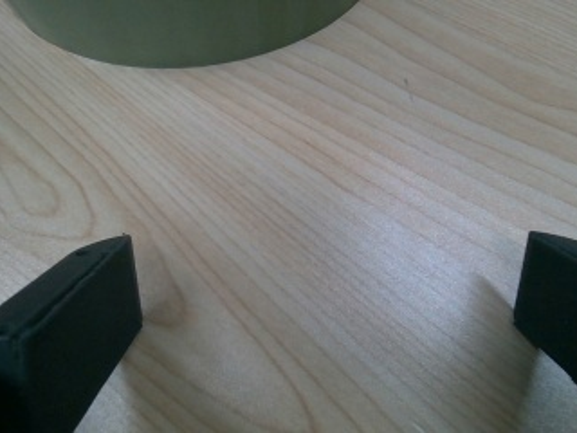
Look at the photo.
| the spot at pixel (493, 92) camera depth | 130mm. |
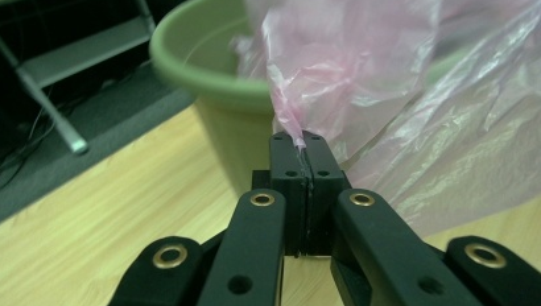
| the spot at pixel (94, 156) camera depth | 1441mm. |
